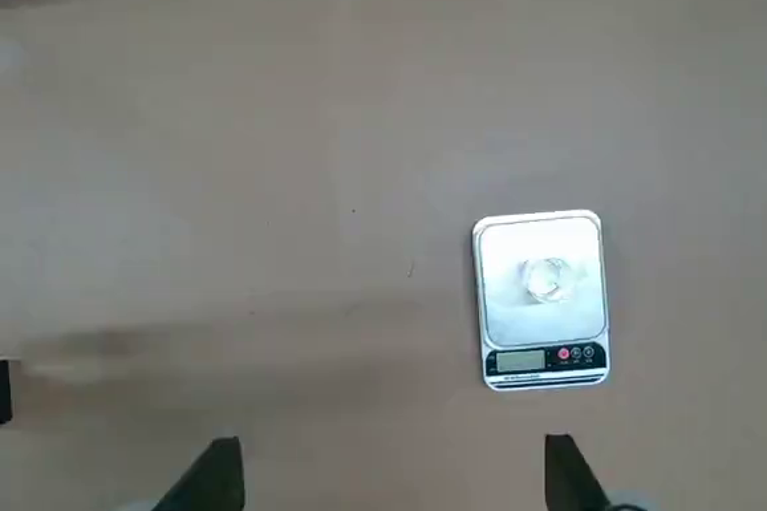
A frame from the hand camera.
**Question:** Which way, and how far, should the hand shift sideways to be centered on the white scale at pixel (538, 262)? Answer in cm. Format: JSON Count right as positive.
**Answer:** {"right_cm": 13.3}

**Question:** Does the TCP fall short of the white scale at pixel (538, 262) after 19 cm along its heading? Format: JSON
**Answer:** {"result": true}

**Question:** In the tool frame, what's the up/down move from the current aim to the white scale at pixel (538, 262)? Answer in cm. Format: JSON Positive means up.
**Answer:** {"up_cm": 0.1}

